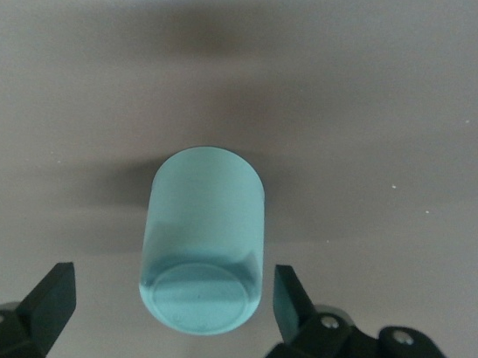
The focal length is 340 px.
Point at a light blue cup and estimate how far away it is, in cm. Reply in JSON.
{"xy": [201, 278], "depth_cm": 14.7}
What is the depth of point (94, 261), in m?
0.256
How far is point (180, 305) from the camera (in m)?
0.153
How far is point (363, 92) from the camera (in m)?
0.191
